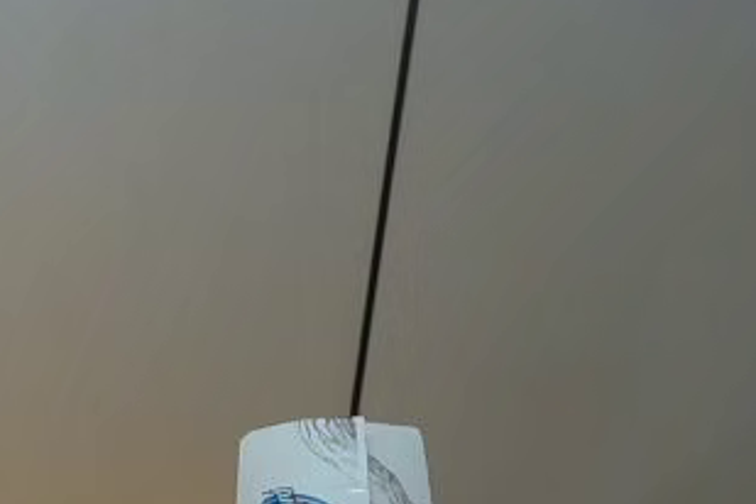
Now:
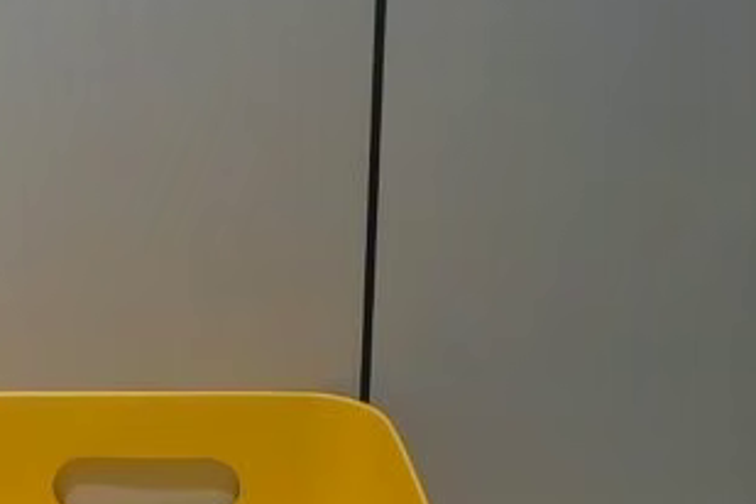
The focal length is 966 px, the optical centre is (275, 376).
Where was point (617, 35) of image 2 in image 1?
[550, 335]
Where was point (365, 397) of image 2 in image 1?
out of view
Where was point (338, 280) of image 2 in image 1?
hidden
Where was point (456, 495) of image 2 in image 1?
out of view
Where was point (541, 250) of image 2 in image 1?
out of view
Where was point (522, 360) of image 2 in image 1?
out of view
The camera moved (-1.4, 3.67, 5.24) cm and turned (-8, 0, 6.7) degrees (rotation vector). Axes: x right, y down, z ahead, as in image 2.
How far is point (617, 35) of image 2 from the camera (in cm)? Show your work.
Same point in image 1: (550, 335)
Lens distortion: small
Corrected for the turn = (550, 335) rotated by (8, 0, -6.7) degrees = (540, 166)
Shift in y = 166 - 35 = 131 px
Pixels from centre = 166 - 376 = -210 px
Depth = (focal length · move down - pixels from centre · move ahead) / shift = (966 · 3.67 - (-210) · 5.24) / 131 = (3545.22 - (-1100.4)) / 131 = 4645.62 / 131 = 35.5 cm
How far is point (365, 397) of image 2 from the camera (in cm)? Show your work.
Same point in image 1: out of view, so can't triangulate
Depth ≈ 40.4 cm
